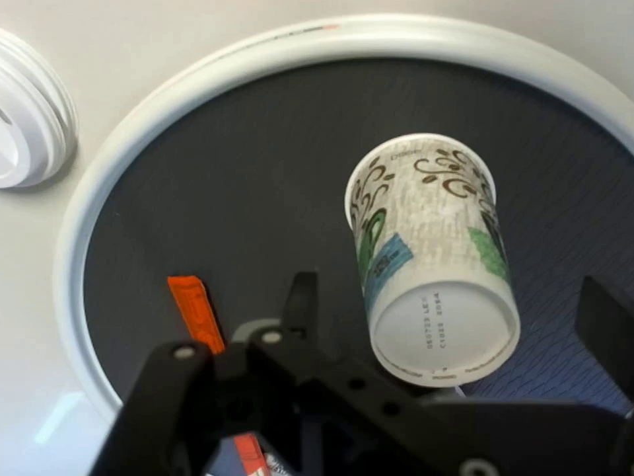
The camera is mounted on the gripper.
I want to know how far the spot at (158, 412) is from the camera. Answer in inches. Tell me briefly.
Estimated at 3.6 inches.

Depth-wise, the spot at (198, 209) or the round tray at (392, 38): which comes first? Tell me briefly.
The round tray at (392, 38), by the look of it.

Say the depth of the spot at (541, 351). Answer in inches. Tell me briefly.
Looks like 13.5 inches.

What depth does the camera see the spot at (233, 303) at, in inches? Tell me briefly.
That's 13.3 inches.

